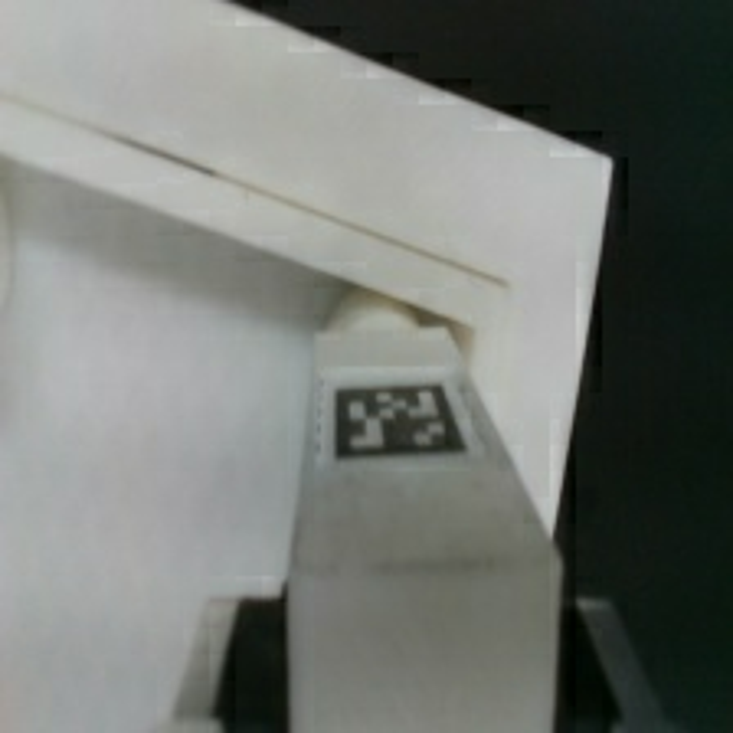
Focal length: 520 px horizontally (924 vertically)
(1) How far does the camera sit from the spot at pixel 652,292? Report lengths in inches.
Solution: Close to 5.9 inches.
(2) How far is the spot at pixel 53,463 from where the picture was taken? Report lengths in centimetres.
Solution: Its depth is about 14.5 centimetres.
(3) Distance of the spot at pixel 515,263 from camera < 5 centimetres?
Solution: no
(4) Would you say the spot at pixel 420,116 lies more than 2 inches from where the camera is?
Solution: yes
